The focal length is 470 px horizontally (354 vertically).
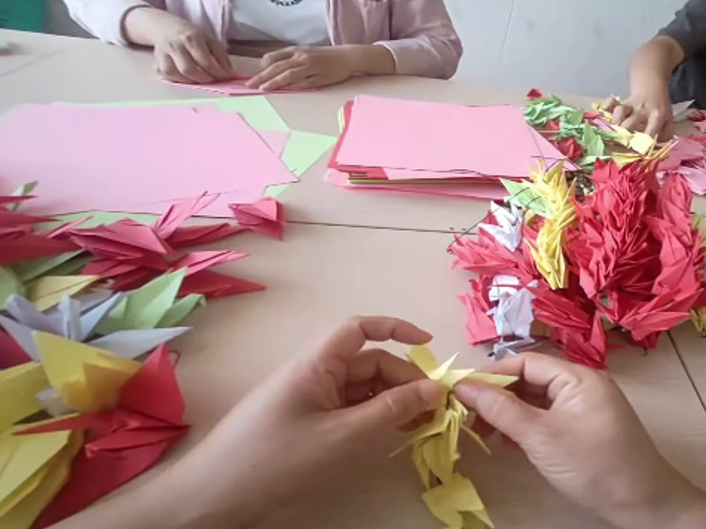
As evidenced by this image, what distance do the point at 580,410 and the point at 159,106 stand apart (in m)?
0.643

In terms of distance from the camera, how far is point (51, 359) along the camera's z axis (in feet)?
0.926

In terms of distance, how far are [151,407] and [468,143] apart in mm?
427

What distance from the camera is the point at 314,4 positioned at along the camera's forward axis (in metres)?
0.740

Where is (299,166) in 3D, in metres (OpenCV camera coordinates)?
(-0.049, -0.135, 0.525)

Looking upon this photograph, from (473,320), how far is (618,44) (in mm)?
1833

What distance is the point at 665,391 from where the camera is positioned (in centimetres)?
27.5

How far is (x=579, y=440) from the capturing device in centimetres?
18.6

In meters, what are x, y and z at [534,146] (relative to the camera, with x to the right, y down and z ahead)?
(0.210, -0.183, 0.510)

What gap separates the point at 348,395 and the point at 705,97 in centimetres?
109.1

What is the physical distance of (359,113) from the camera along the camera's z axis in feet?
1.879

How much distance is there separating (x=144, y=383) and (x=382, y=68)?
0.675 metres

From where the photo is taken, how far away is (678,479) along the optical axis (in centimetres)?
18.0

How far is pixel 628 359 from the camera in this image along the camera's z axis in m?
0.296

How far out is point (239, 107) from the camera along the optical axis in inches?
25.36

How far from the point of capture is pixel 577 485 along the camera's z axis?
0.182m

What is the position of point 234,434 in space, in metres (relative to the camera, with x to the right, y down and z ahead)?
(-0.044, 0.090, 0.208)
